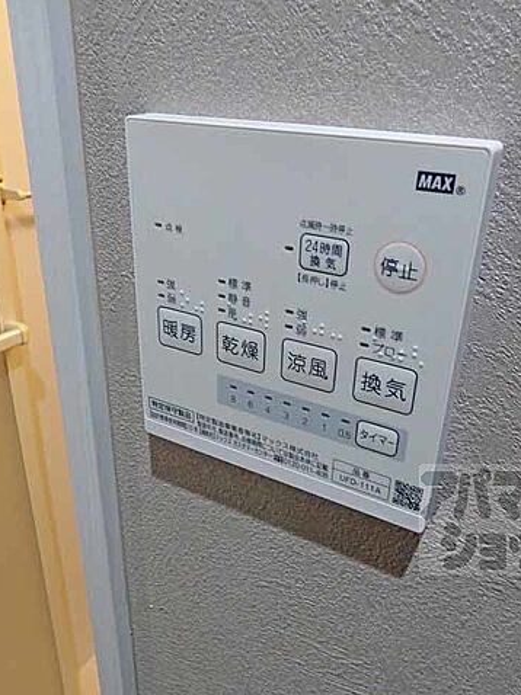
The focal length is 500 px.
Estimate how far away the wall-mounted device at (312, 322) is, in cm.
17.3
